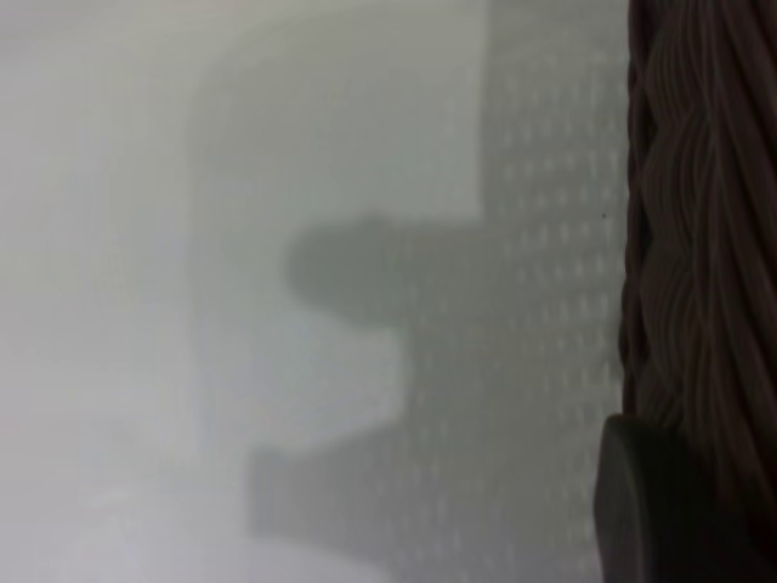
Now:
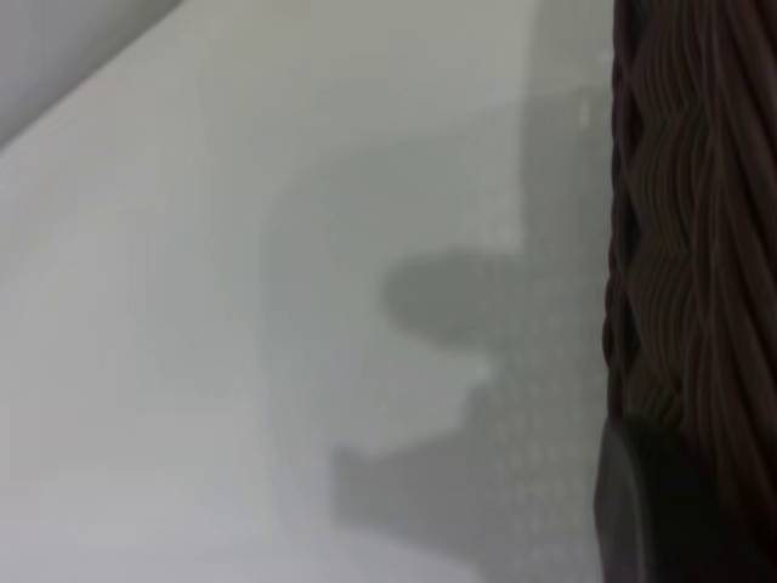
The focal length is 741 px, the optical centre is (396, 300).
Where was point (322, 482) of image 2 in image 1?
[315, 384]
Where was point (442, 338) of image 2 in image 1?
[489, 263]
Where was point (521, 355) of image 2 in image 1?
[570, 304]
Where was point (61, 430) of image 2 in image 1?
[26, 251]
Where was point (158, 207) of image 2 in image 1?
[205, 31]
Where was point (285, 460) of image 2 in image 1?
[280, 351]
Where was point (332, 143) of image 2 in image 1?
[423, 18]
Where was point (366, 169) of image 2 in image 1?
[454, 57]
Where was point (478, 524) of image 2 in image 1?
[475, 470]
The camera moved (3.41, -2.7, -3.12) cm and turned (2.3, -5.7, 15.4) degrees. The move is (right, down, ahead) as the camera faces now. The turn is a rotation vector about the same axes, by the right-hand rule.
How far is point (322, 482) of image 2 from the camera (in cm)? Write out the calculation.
Match in image 1: (315, 384)
Lens distortion: small
With the camera's turn undone = (315, 384) rotated by (-2.3, 5.7, -15.4) degrees = (417, 422)
Disparity in x = 417 - 322 = 95 px
Pixels from centre = 417 - 396 = 21 px
Depth = (focal length × move right - pixels from centre × move ahead) / disparity = (741 × 3.41 - 21 × (-3.12)) / 95 = (2526.81 - (-65.52)) / 95 = 2592.33 / 95 = 27.3 cm
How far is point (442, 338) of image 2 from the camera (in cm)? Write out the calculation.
Match in image 1: (489, 263)
Lens distortion: small
With the camera's turn undone = (489, 263) rotated by (-2.3, 5.7, -15.4) degrees = (554, 258)
Disparity in x = 554 - 442 = 112 px
Pixels from centre = 554 - 396 = 158 px
Depth = (focal length × move right - pixels from centre × move ahead) / disparity = (741 × 3.41 - 158 × (-3.12)) / 112 = (2526.81 - (-492.96)) / 112 = 3019.77 / 112 = 27.0 cm
